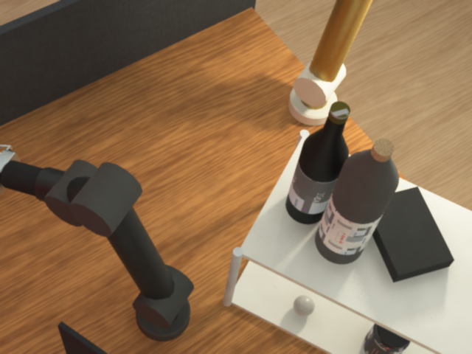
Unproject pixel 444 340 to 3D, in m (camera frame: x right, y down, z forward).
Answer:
(0.349, 0.274, 1.299)

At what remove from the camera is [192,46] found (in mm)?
1878

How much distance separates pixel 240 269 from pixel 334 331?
0.740 ft

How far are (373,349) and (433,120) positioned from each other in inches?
51.00

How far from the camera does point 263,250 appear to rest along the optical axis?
1354 millimetres

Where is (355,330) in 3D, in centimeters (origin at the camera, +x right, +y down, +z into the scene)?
(23.5, 30.4, 153.4)

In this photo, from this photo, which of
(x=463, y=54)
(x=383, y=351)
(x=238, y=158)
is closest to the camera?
(x=383, y=351)

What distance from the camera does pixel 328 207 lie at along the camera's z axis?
1265 mm

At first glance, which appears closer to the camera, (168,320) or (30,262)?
(168,320)

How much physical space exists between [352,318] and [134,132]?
628 millimetres

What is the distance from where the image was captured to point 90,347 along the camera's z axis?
1.013 meters

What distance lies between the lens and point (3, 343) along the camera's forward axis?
147.0 cm

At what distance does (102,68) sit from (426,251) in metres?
0.857

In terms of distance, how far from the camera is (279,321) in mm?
1529

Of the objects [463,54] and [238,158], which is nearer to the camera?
[238,158]

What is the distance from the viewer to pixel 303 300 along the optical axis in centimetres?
151.1

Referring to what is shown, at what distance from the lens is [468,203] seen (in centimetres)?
243.4
